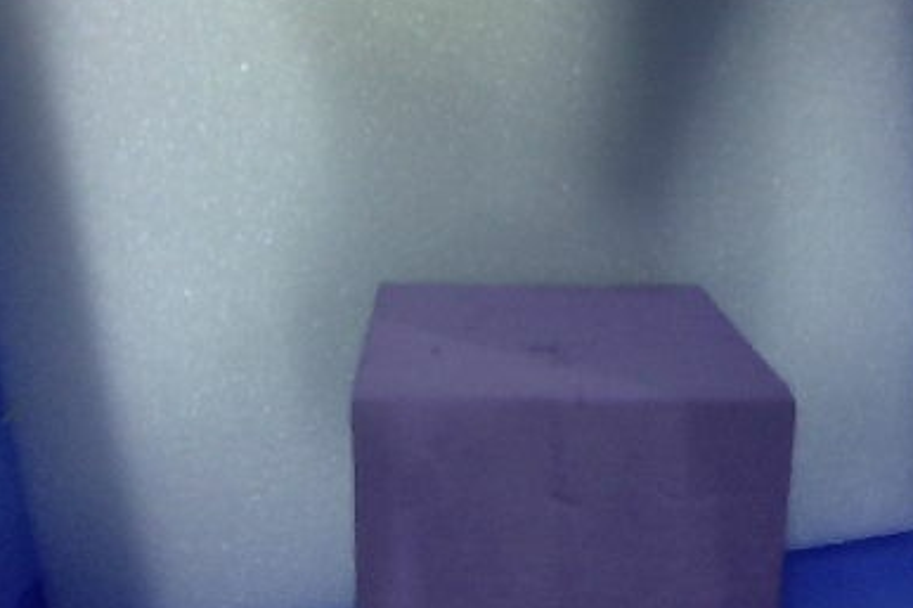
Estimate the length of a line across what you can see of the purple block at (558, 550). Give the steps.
Real span ≈ 5.8 cm
Endpoints: (355, 550), (784, 550)
Span in the image = 784 - 355 = 429 px
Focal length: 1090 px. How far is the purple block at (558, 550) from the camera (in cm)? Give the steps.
Distance from the camera = focal length * real span / span in the image = 1090 * 5.8 / 429 = 14.7 cm
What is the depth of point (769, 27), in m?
0.193
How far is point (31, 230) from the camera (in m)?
0.188
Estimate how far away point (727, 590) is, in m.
0.151
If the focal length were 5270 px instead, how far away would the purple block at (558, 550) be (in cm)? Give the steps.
Distance from the camera = focal length * real span / span in the image = 5270 * 5.8 / 429 = 71.2 cm
